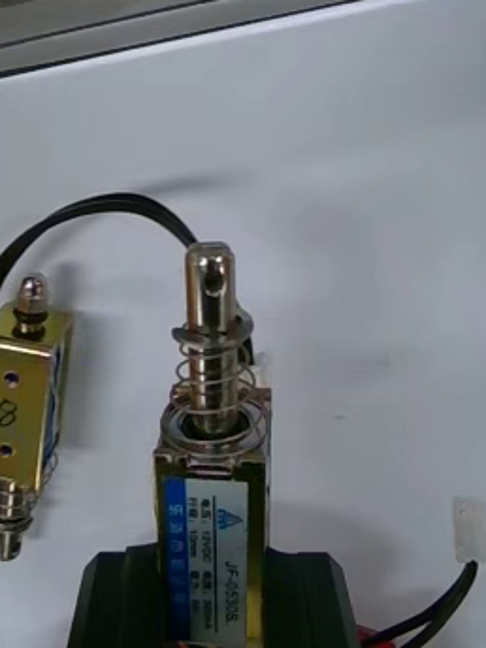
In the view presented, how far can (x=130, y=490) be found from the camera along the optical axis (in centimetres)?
15.7

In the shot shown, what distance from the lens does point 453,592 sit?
0.172 meters

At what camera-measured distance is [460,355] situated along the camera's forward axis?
15.0 centimetres

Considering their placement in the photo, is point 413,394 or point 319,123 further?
point 413,394

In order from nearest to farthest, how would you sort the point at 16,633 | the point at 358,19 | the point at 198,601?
the point at 198,601
the point at 358,19
the point at 16,633

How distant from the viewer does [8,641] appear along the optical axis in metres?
0.171

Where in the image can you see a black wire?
[87,204]

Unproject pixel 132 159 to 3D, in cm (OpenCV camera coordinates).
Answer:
(-2.0, -3.0, 13.0)

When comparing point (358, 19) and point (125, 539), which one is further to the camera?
point (125, 539)

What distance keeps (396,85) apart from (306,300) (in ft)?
0.142

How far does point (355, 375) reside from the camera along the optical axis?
15.0cm

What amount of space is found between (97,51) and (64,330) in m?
0.050

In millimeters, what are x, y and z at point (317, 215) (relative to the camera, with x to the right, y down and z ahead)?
(14, -20, 137)

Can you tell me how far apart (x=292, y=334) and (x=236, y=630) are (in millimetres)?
58

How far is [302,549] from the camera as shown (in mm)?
166

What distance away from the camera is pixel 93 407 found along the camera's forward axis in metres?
0.149

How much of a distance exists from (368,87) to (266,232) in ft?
0.105

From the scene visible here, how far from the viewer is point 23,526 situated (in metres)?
0.149
